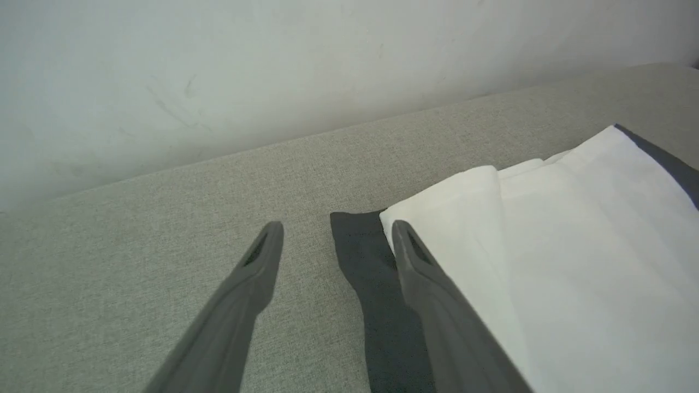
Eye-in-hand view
distance camera the spot at pixel 625,370
Answer in inches.
6.6 inches
How far is the spot at pixel 390,86 from where the picture was taken in inches?
14.6 inches
Where along the depth axis is the spot at pixel 106,339, counting from the camera in inches?
6.7 inches
Looking at this photo, what's the depth of the spot at pixel 581,19 in inches?
13.8 inches
Tell me the distance from the viewpoint to the spot at pixel 450,75. Answer in inches.
15.0 inches
How far is the spot at pixel 450,75 located from the spot at pixel 106,339 in inches?
17.9 inches
How far does the spot at pixel 181,307 sit from the spot at pixel 625,370 in inches?
12.0 inches
Between the spot at pixel 254,119 and the spot at pixel 181,307, which is nearer the lens?
the spot at pixel 181,307
